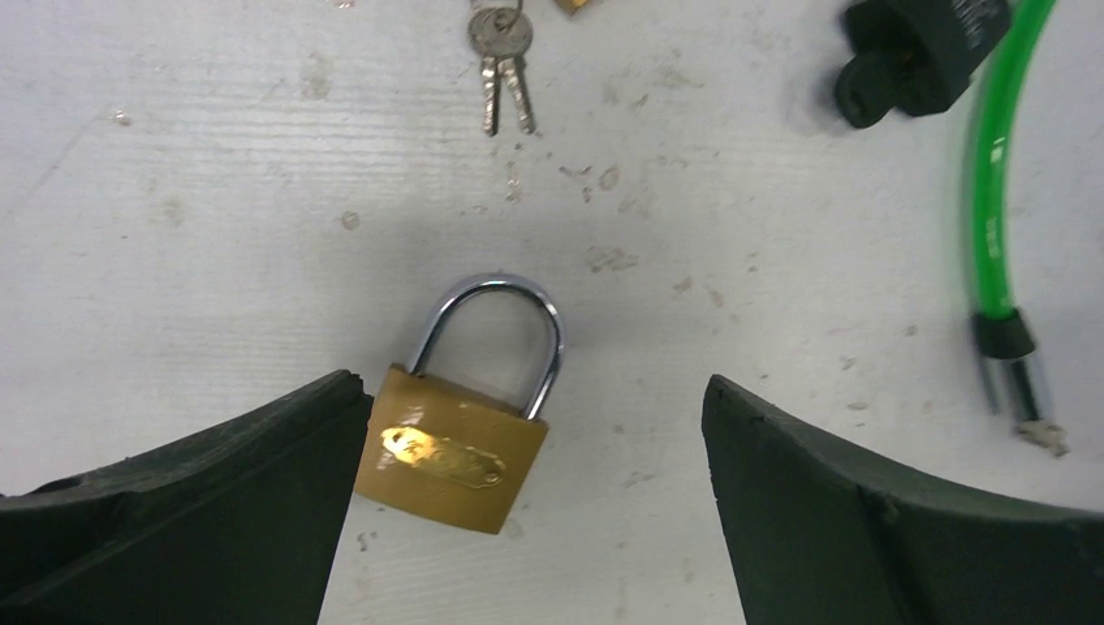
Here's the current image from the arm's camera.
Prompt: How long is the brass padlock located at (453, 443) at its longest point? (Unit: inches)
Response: roughly 3.9in

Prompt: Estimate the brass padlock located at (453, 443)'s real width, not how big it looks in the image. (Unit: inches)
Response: roughly 2.5in

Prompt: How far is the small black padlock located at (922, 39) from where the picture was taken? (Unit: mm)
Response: roughly 209mm

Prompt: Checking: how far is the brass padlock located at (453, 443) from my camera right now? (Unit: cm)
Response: roughly 21.6cm

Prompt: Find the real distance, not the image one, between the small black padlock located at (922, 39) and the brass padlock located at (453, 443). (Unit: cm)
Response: roughly 23.3cm

